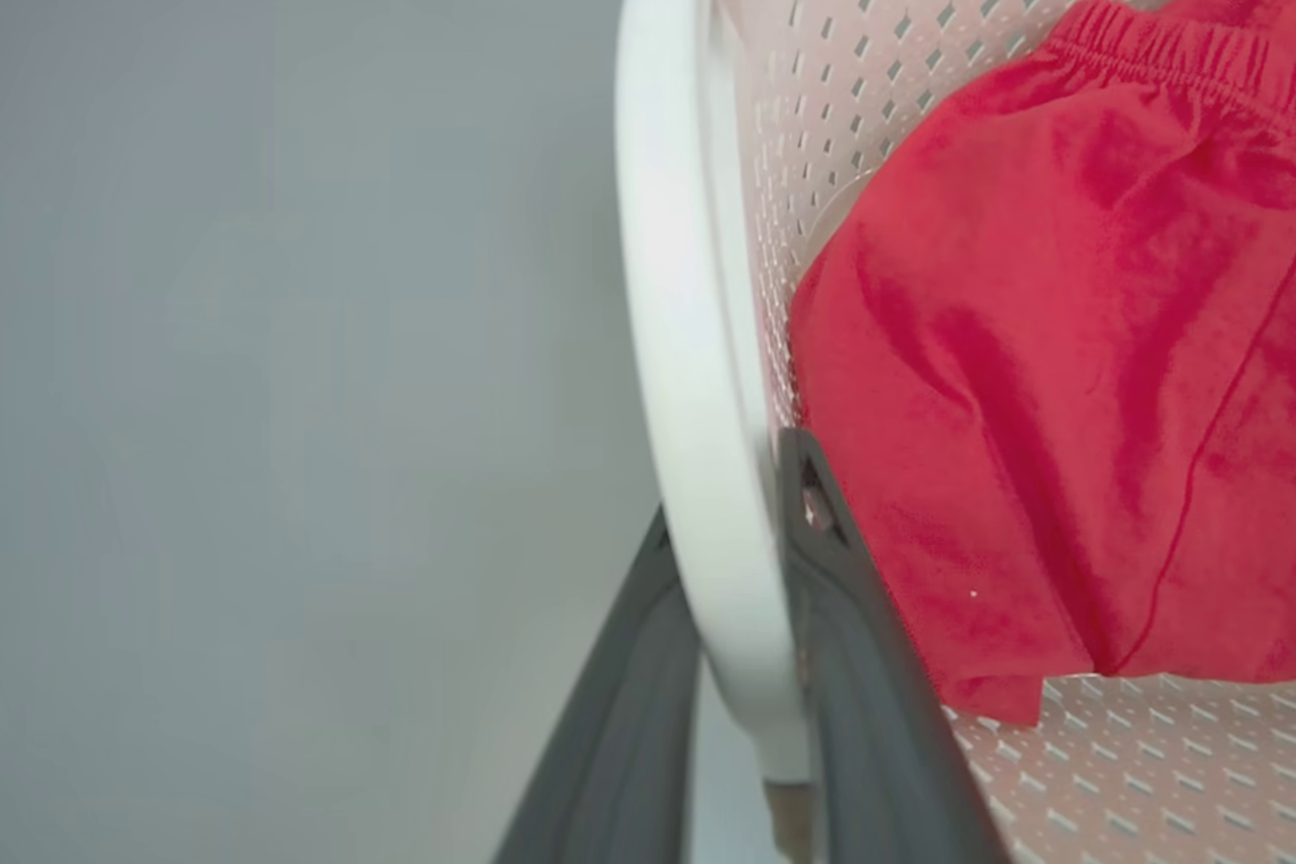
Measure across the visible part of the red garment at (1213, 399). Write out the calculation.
Real span ≈ 16.4 cm
Endpoints: (1159, 12), (1253, 680)
Span in pixels = √((1253 - 1159)² + (680 - 12)²) = 675 px
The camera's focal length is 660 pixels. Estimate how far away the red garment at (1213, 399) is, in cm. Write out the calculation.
Depth = focal length × real span / span in pixels = 660 × 16.4 / 675 = 16.0 cm
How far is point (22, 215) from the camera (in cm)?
23.8
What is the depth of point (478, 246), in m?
0.233
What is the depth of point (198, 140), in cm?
23.9
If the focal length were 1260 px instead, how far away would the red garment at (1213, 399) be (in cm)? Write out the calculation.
Depth = focal length × real span / span in pixels = 1260 × 16.4 / 675 = 30.6 cm
